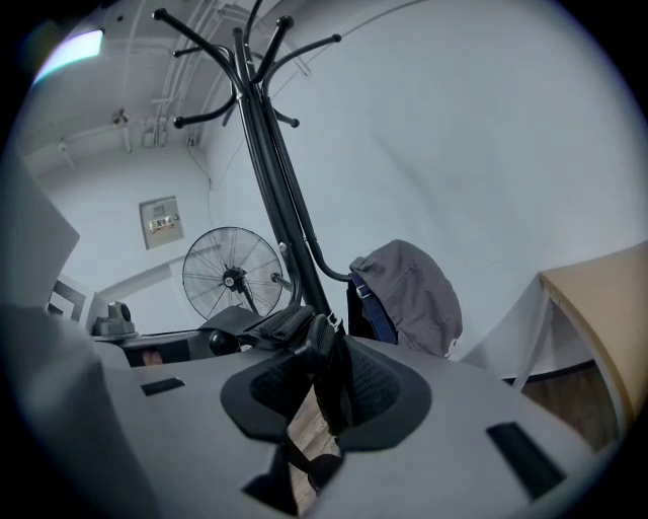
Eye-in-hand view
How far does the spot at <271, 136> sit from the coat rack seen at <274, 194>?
About 92 mm.

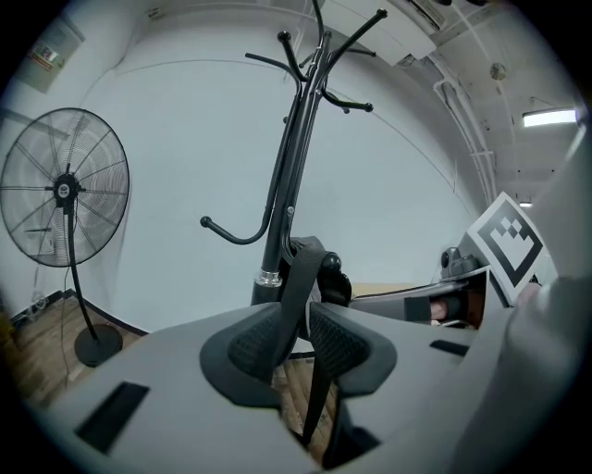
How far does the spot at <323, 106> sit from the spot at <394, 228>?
About 1125 mm.

